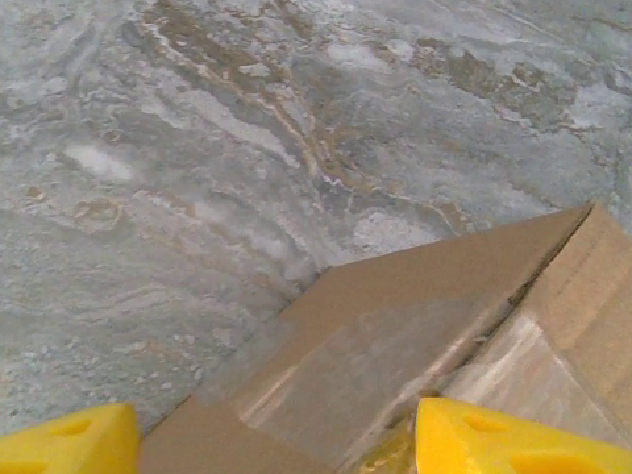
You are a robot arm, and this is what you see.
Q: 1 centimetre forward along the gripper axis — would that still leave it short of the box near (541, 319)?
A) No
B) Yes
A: B
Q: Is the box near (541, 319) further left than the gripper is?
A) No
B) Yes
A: A
